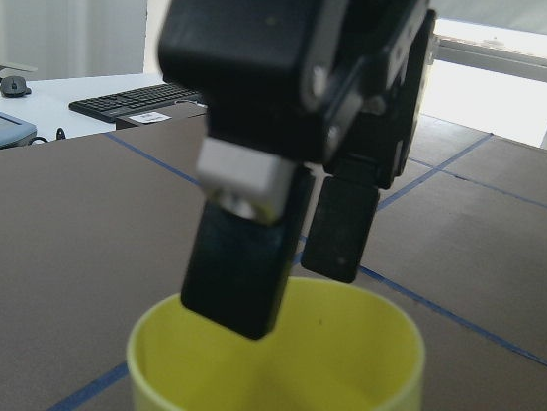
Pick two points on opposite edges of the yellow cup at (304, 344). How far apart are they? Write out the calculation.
Physical span ≈ 7.8 cm
Endpoints: (129, 344), (422, 344)
Span in the image = 422 − 129 = 293 px
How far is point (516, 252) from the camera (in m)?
0.552
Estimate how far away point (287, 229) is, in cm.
9.0
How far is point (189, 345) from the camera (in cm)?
14.0
